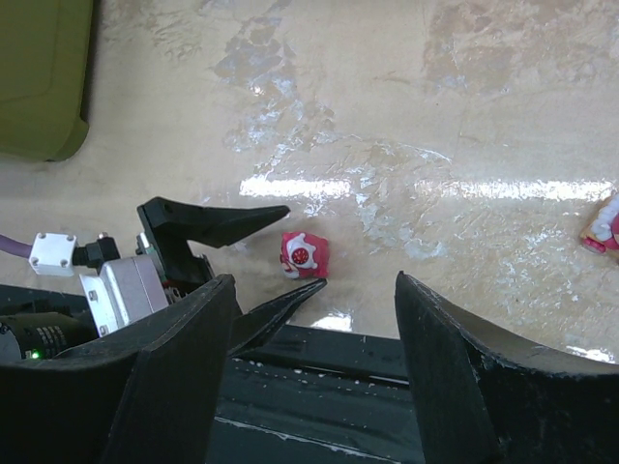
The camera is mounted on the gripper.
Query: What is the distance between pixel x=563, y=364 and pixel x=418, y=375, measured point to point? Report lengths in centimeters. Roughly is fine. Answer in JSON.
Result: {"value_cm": 6}
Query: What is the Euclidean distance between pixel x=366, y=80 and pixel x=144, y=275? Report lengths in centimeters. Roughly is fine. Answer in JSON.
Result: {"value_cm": 26}
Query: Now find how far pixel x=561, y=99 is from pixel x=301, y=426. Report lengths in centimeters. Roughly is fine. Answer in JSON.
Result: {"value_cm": 36}
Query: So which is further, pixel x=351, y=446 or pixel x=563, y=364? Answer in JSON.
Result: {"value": "pixel x=351, y=446"}
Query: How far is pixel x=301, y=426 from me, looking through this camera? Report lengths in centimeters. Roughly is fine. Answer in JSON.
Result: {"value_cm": 35}
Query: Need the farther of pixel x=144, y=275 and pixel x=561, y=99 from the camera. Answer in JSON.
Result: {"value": "pixel x=561, y=99"}
